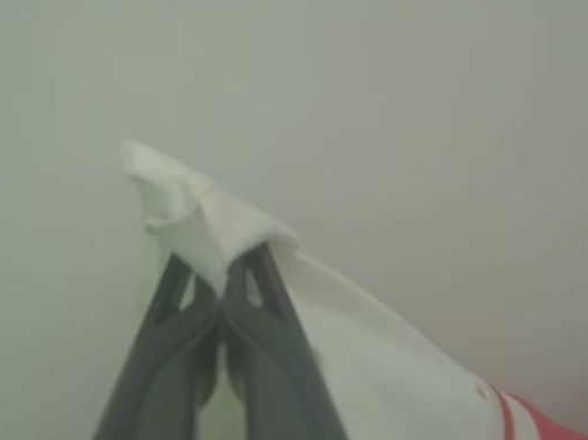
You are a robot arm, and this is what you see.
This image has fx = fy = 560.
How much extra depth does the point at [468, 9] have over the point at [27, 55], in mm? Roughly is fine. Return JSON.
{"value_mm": 37}
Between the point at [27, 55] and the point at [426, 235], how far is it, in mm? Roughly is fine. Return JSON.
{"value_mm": 198}
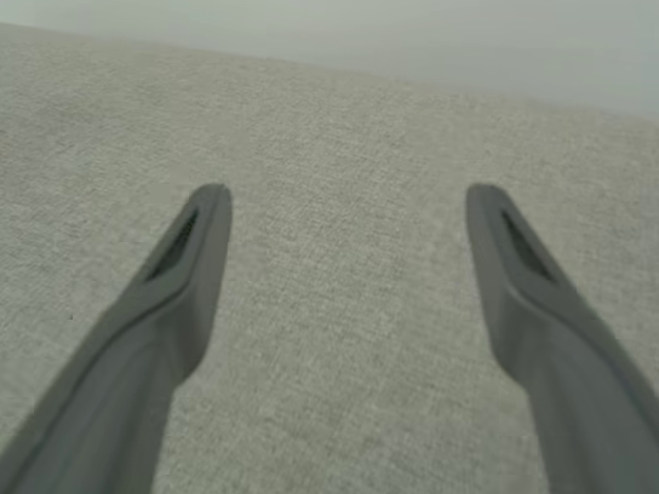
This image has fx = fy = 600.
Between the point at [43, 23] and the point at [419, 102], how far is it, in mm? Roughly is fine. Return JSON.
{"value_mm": 636}
